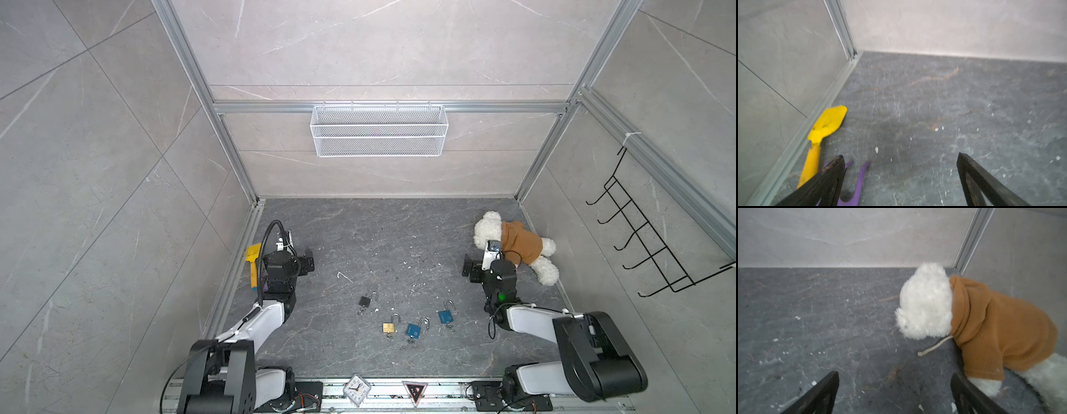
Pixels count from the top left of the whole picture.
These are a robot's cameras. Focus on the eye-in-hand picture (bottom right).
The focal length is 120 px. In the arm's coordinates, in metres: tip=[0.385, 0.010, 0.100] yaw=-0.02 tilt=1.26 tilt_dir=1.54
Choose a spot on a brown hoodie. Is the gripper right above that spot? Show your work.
Brown hoodie: pixel (987, 324)
Spot straight below the gripper: (891, 402)
Offset right in the image ≈ 0.134 m
Offset up in the image ≈ 0.073 m
Image right, in the arm's axes = (cos(yaw), sin(yaw)) = (cos(-0.02), sin(-0.02)) = (1.000, -0.020)
Image up, in the arm's axes = (-sin(yaw), cos(yaw)) = (0.020, 1.000)
Move = offset right × image right + offset up × image up = 0.134 × (1.000, -0.020) + 0.073 × (0.020, 1.000) = (0.135, 0.070) m
Target = tip + move = (0.385, 0.010) + (0.135, 0.070) = (0.520, 0.080) m
Length of the move = √(0.135² + 0.070²) = 0.152 m
Lined up (within 0.02 m)? 0.152 ≥ 0.02, so no
